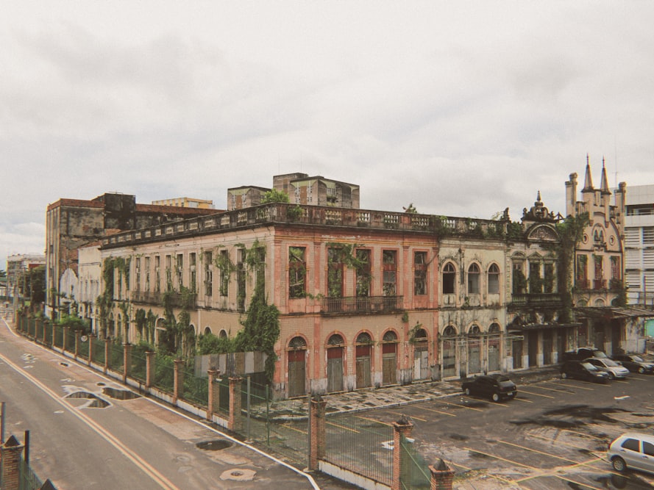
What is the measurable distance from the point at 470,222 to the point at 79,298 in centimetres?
4829

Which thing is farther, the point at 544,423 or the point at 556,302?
the point at 556,302

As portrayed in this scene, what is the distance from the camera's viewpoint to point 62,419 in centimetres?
2595

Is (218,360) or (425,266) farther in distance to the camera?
(425,266)

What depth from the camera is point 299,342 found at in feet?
102

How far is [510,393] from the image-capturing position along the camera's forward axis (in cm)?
3075

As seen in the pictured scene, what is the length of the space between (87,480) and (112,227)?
55022 mm

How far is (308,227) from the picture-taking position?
103 ft

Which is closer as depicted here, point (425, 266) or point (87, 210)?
point (425, 266)

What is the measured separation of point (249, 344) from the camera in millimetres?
30658

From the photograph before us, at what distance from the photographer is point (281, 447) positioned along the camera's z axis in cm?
2190

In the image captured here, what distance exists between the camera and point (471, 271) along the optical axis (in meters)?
39.0

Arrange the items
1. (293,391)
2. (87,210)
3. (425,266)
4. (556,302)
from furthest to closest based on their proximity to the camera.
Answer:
(87,210), (556,302), (425,266), (293,391)

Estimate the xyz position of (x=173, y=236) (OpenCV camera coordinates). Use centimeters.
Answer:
(-1220, -64, 4219)

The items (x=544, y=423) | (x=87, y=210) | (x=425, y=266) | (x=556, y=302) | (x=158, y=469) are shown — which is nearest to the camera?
(x=158, y=469)

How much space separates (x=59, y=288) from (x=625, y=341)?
6680 cm

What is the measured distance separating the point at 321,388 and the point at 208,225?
47.3 ft

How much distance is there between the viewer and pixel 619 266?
166 ft

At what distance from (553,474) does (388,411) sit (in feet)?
35.1

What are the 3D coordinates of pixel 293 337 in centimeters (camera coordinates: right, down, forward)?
(-193, 540, 3076)

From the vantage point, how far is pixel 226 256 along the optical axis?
3517cm

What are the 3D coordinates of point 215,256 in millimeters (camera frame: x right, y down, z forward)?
(-7682, 811, 36332)

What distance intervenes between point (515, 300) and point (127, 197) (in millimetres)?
51146
